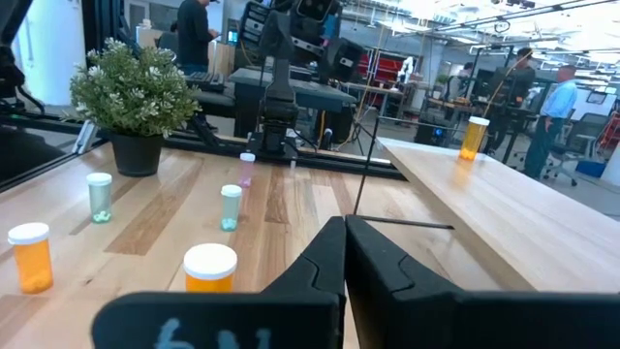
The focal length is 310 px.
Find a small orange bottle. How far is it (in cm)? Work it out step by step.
Position in the image: (29, 234)
Edges: (27, 224), (33, 293)
Size in the image = √((33 - 27)² + (293 - 224)²) = 69 px
Real size ≈ 6.5 cm
Depth = focal length · real size / size in the image = 310 · 6.5 / 69 = 29.2 cm
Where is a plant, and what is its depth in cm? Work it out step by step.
Position in the image: (132, 92)
Edges: (126, 135), (144, 49)
Size in the image = √((144 - 126)² + (135 - 49)²) = 88 px
Real size ≈ 14.3 cm
Depth = focal length · real size / size in the image = 310 · 14.3 / 88 = 50.4 cm
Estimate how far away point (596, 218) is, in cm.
31.1
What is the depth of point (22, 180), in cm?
46.8
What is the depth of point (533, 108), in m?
3.834
